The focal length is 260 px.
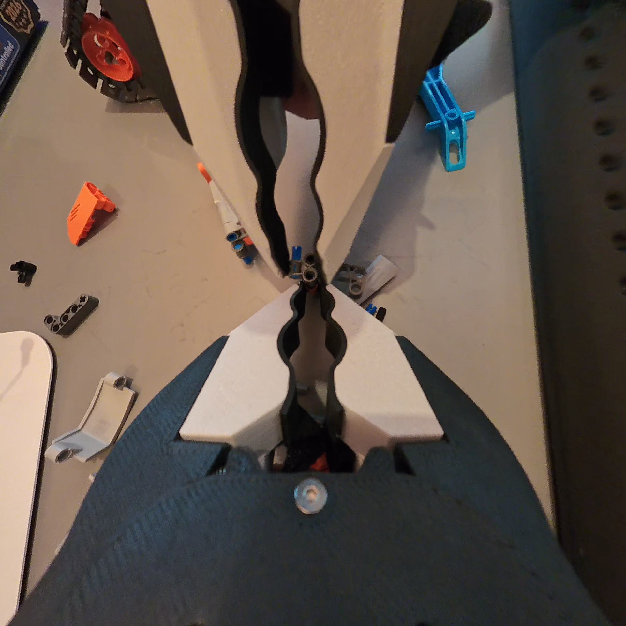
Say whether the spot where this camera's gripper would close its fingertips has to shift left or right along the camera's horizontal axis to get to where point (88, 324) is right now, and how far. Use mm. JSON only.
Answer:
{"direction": "left", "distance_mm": 148}

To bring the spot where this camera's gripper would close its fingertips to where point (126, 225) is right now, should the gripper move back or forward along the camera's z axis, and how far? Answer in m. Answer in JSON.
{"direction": "forward", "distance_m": 0.036}

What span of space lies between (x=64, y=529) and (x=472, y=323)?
25.0cm

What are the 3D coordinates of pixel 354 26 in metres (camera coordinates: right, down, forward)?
(0.010, -0.069, 0.063)

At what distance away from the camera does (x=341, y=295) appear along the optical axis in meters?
0.119

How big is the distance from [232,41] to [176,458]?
0.350 ft

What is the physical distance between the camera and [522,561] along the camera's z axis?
0.136 feet

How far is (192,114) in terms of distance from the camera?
8.4 centimetres

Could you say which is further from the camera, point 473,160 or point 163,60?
point 473,160

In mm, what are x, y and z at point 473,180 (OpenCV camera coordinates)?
(98, -81, 161)

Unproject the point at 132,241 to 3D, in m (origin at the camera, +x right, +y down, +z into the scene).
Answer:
(-0.126, -0.050, 0.184)

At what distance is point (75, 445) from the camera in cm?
14.2

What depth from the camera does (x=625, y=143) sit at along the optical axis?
0.132 metres

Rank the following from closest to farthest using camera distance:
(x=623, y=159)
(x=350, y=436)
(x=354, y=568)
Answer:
(x=354, y=568), (x=350, y=436), (x=623, y=159)

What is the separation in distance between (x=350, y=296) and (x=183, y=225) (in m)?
0.127

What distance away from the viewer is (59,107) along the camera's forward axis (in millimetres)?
225

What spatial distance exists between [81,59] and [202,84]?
218mm

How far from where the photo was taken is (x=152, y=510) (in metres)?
0.047

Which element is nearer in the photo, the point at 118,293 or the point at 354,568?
the point at 354,568

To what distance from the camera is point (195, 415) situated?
68 millimetres

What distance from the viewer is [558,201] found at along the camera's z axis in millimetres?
136

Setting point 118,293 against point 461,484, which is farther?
point 118,293

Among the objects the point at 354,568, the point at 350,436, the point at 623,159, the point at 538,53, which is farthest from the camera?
the point at 538,53

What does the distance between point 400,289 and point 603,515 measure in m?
0.123

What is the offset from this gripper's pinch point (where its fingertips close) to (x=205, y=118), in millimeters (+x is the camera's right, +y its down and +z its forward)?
(-35, -47, -67)

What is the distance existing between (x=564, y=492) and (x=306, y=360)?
12.8cm

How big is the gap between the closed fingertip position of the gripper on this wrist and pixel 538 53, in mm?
195
